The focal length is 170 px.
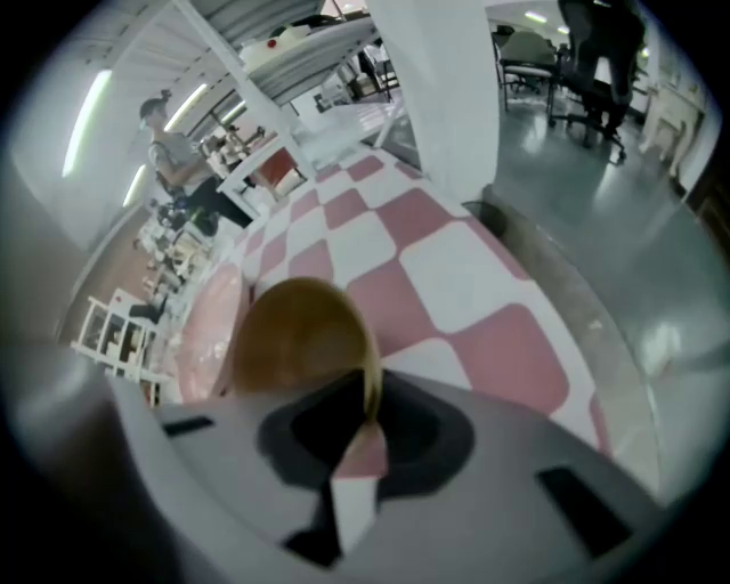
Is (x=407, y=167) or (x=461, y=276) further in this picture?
(x=407, y=167)

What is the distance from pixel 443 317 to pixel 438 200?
13.5cm

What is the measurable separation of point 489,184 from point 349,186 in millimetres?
694

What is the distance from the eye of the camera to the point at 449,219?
15.8 cm

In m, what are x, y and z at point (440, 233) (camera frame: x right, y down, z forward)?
(0.068, -0.052, 0.156)

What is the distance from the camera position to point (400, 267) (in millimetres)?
158

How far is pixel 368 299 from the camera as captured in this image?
156 mm

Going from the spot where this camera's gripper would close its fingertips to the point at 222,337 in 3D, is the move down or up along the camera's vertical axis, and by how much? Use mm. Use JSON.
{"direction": "down", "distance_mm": 28}

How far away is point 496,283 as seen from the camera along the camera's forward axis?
116 millimetres

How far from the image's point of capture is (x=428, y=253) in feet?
0.500

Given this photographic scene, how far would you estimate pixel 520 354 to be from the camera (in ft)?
0.294

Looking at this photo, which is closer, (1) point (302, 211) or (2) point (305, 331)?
(2) point (305, 331)

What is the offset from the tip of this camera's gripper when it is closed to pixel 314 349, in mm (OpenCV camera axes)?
(-43, 3, 36)

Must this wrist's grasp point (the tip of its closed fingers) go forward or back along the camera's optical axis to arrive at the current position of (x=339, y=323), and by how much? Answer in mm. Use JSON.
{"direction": "forward", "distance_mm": 32}

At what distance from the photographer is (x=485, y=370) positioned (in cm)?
9.6

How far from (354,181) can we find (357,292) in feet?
0.701

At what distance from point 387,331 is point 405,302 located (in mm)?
28

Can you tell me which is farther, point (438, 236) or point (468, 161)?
point (468, 161)

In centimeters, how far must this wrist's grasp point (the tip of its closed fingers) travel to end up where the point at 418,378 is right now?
4.3

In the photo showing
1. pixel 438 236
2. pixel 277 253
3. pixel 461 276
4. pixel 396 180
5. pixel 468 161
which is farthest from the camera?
pixel 468 161

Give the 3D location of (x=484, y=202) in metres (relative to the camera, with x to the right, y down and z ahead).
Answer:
(0.505, -0.375, 0.635)

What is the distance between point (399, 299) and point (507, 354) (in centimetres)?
9.2

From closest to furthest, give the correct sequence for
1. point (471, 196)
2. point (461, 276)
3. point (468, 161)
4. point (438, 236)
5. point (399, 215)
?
point (461, 276) < point (438, 236) < point (399, 215) < point (468, 161) < point (471, 196)

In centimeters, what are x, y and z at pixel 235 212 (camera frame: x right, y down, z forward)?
(-107.3, -58.8, 109.1)

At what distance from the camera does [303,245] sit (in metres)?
0.237

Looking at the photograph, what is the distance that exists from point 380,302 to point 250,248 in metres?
0.333

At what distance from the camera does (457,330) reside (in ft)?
0.378
